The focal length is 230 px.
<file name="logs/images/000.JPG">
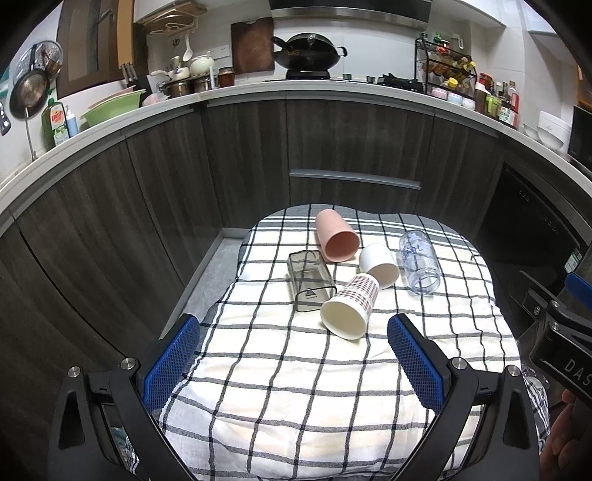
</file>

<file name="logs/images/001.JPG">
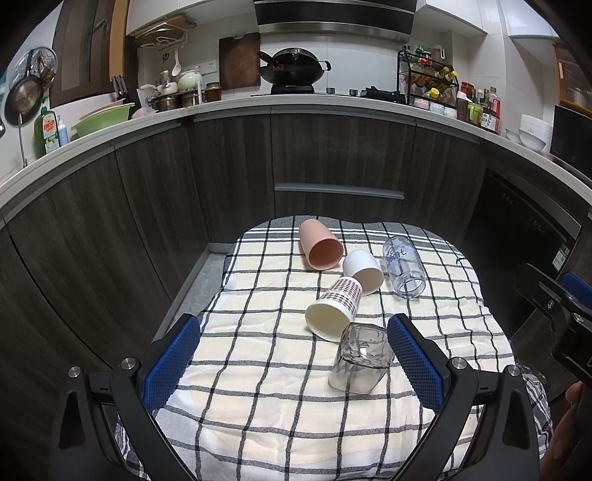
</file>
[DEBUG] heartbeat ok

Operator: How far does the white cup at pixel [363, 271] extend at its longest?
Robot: 0.083 m
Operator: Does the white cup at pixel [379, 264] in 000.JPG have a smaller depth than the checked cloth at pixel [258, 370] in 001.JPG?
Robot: no
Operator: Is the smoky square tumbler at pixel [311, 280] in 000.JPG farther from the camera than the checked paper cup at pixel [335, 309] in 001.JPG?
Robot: yes
